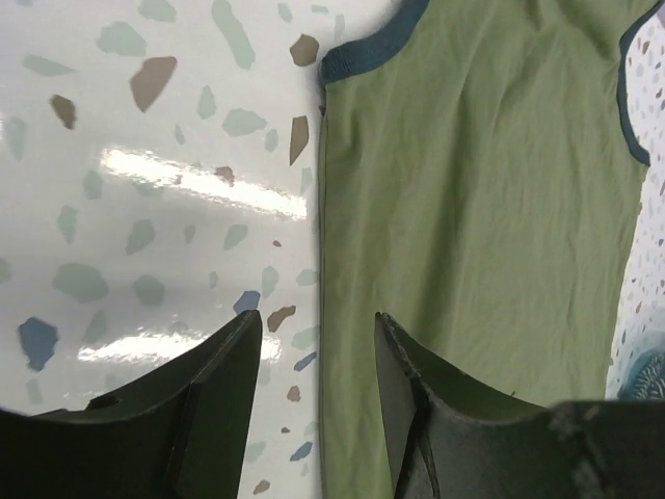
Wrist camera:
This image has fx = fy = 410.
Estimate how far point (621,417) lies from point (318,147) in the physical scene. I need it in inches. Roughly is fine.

approximately 8 in

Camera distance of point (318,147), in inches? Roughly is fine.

approximately 9 in

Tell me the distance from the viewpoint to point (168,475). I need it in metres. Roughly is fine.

approximately 0.06 m

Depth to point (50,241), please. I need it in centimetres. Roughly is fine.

approximately 16 cm

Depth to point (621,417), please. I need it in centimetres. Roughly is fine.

approximately 3 cm

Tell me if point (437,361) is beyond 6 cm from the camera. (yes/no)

yes

